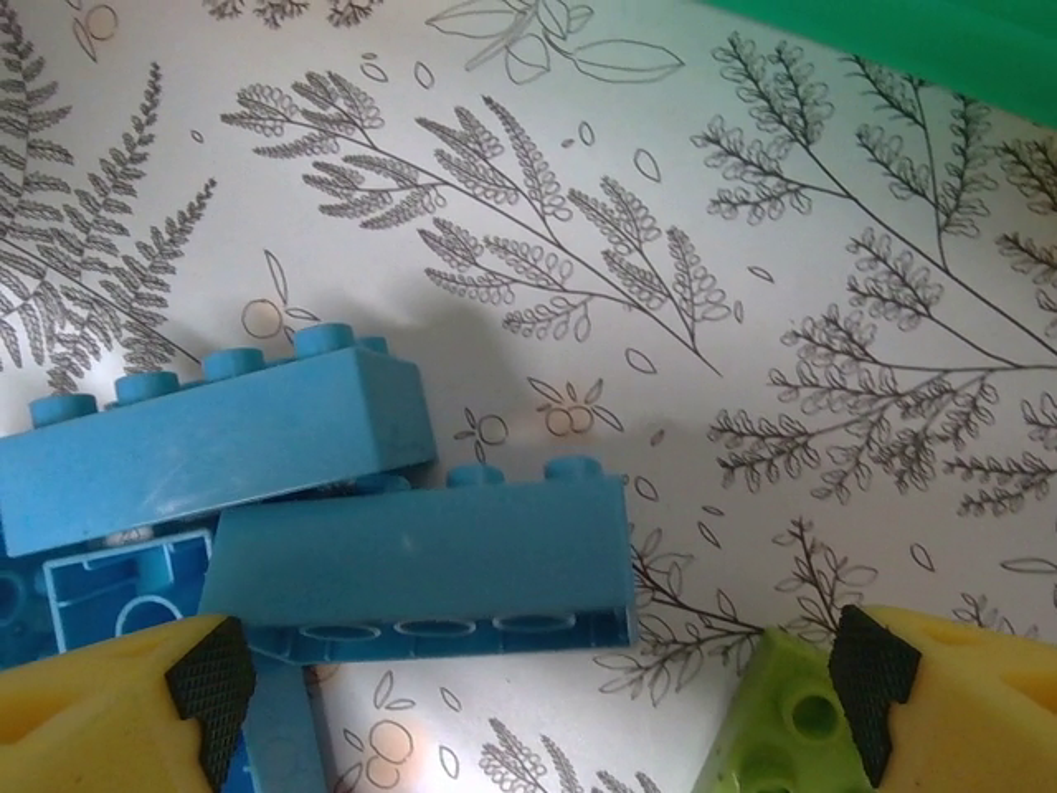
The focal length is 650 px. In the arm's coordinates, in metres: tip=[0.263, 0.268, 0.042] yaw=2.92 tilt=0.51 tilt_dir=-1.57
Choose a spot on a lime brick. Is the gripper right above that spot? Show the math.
Lime brick: pixel (785, 736)
Spot straight below the gripper: (541, 641)
Error right in the image ≈ 0.039 m
Error up in the image ≈ -0.021 m
Image right, in the arm's axes = (cos(yaw), sin(yaw)) = (cos(2.92), sin(2.92)) = (-0.976, 0.220)
Image up, in the arm's axes = (-sin(yaw), cos(yaw)) = (-0.220, -0.976)
Move = error right × image right + error up × image up = 0.039 × (-0.976, 0.220) + (-0.021) × (-0.220, -0.976) = (-0.033, 0.029) m
Goal = tip + move = (0.263, 0.268) + (-0.033, 0.029) = (0.230, 0.297) m
Length of the move = √((-0.033)² + 0.029²) = 0.044 m
Lined up (within 0.02 m)? 0.044 ≥ 0.02, so no
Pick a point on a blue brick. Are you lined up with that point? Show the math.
Blue brick: pixel (421, 554)
Spot straight below the gripper: (541, 641)
Error right in the image ≈ -0.016 m
Error up in the image ≈ 0.013 m
Image right, in the arm's axes = (cos(yaw), sin(yaw)) = (cos(2.92), sin(2.92)) = (-0.976, 0.220)
Image up, in the arm's axes = (-sin(yaw), cos(yaw)) = (-0.220, -0.976)
Move = error right × image right + error up × image up = -0.016 × (-0.976, 0.220) + 0.013 × (-0.220, -0.976) = (0.013, -0.016) m
Goal = tip + move = (0.263, 0.268) + (0.013, -0.016) = (0.276, 0.252) m
Length of the move = √(0.013² + (-0.016)²) = 0.021 m
Lined up (within 0.02 m)? 0.021 ≥ 0.02, so no
